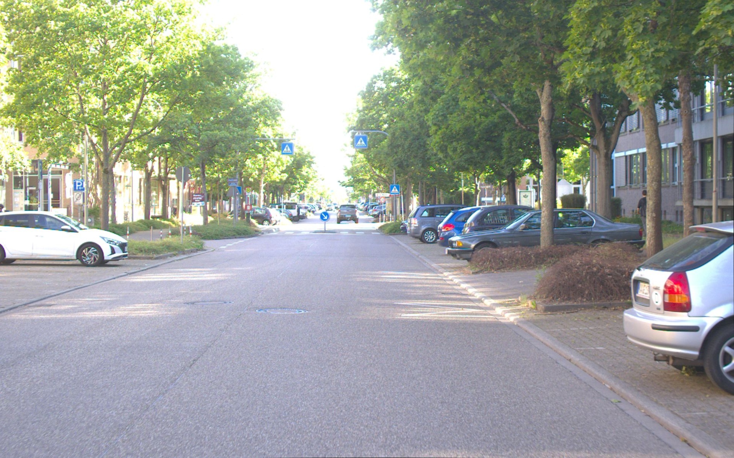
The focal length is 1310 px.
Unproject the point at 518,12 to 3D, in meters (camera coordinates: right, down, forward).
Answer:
(2.68, -3.66, 22.69)

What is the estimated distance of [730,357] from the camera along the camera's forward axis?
1009 centimetres

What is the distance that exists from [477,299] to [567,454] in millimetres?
14040

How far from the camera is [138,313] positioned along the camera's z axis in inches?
756

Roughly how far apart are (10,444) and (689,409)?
4964mm

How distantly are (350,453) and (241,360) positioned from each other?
5204mm

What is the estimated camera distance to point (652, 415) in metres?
10.0

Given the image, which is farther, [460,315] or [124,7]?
[124,7]

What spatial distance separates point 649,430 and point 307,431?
245 centimetres

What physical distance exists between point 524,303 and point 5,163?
51882 millimetres

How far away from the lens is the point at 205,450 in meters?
8.32

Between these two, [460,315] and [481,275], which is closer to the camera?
[460,315]

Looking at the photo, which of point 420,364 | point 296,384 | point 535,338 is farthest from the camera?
point 535,338

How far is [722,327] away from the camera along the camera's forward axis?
10.1 m

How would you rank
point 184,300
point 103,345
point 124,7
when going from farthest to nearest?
point 124,7 > point 184,300 > point 103,345

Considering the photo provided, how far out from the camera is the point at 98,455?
26.6ft

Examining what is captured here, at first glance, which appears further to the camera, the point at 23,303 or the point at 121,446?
the point at 23,303

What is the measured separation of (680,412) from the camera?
9898mm

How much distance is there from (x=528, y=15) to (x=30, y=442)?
613 inches

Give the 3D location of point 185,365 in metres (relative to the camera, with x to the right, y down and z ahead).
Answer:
(-1.75, 1.37, 12.82)

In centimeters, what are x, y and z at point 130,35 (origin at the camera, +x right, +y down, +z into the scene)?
(-713, -571, 3988)

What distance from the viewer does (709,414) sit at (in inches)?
385

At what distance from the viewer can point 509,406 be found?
33.8 feet
